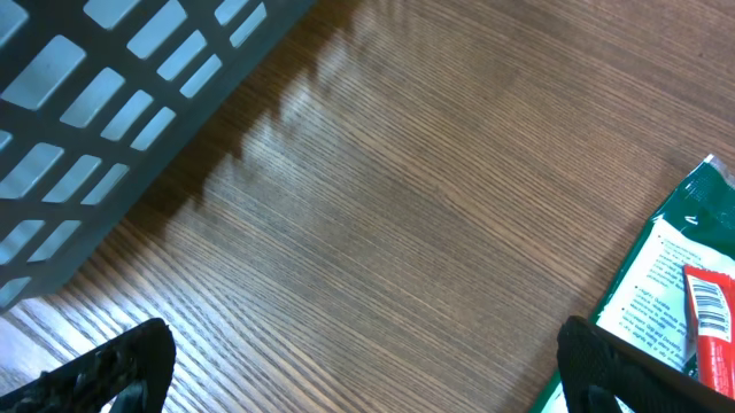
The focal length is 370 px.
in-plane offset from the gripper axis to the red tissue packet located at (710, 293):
right: 18.2 cm, down: 5.5 cm
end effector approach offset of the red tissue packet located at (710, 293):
8.6 cm
